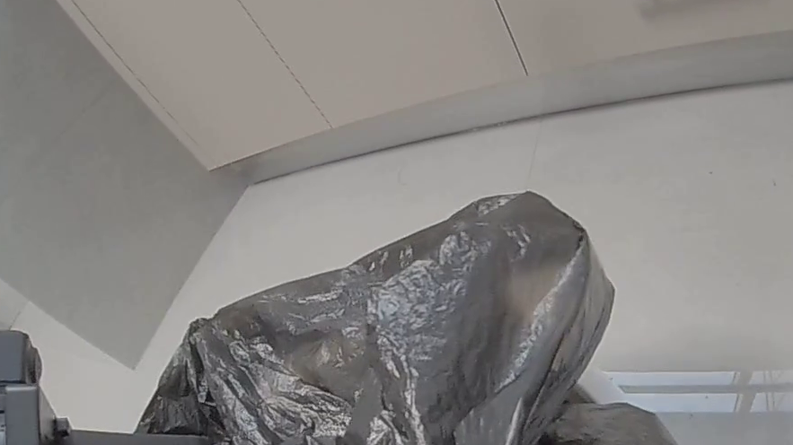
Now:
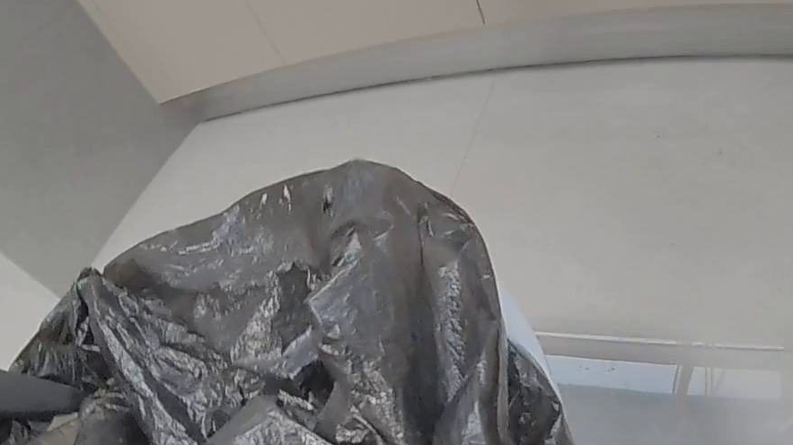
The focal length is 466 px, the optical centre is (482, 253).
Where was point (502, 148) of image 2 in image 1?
[558, 197]
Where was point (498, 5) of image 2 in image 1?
[540, 56]
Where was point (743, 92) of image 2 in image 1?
[789, 118]
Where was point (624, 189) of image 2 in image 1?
[685, 231]
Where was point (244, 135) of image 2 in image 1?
[297, 198]
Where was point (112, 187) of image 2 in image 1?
[171, 256]
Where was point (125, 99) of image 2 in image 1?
[176, 169]
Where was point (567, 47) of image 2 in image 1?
[609, 88]
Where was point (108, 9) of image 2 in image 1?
[152, 85]
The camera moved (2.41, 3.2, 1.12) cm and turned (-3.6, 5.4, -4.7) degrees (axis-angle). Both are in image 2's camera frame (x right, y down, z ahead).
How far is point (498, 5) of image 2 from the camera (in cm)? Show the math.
Same point in image 1: (540, 56)
Lens distortion: too large to triangulate
Estimated depth ~ 58.4 cm
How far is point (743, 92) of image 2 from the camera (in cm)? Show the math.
Same point in image 1: (789, 118)
Lens distortion: too large to triangulate
Estimated depth ~ 55.6 cm
